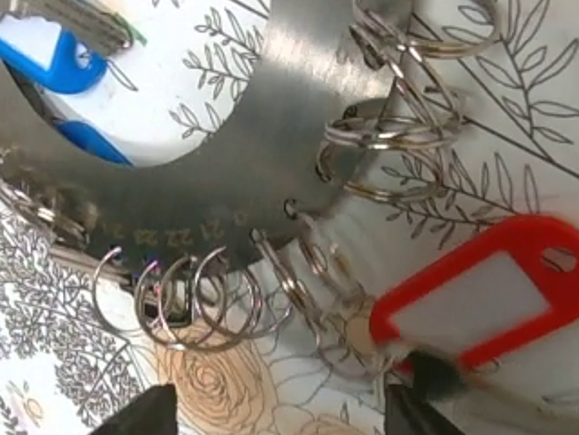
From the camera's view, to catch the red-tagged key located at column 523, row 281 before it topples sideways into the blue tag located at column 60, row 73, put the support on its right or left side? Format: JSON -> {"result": "left"}
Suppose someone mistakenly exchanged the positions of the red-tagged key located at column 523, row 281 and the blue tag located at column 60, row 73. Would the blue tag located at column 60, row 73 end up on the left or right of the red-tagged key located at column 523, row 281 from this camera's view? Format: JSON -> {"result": "right"}
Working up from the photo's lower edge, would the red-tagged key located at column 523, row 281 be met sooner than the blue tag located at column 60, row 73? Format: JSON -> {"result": "yes"}
